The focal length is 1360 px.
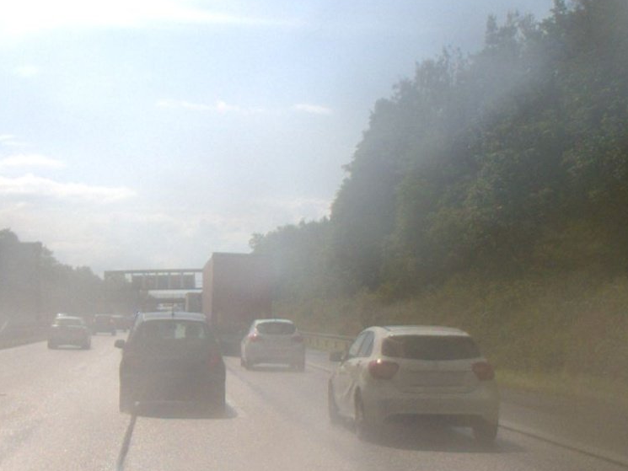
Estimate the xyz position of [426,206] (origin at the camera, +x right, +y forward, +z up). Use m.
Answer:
(6.32, 78.13, 1.51)

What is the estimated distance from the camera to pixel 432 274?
76.2m

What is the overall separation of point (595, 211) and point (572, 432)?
37.6m

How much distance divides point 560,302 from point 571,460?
29534 millimetres

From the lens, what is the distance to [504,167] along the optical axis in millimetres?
57639

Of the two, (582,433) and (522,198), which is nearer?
(582,433)

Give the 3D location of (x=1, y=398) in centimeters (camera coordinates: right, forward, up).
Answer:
(-576, 2464, -287)

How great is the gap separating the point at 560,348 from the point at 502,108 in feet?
84.2

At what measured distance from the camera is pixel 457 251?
243 feet

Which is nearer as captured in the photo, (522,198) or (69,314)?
(522,198)

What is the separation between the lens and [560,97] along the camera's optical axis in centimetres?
5894

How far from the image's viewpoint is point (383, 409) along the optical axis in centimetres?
1661

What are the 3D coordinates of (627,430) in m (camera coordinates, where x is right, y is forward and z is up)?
(4.48, 19.93, -2.68)

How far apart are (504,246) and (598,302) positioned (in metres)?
22.3

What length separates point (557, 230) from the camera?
6007 centimetres

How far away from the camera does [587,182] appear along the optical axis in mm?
53799

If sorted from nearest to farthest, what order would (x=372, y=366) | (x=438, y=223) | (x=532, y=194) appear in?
(x=372, y=366) → (x=532, y=194) → (x=438, y=223)

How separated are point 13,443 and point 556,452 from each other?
6.37 m

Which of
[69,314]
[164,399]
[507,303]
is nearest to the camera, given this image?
[164,399]

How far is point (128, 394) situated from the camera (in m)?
21.2

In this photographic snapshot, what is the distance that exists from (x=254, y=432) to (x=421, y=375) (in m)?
2.70

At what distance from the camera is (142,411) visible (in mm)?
21964

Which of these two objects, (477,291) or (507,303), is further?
(477,291)
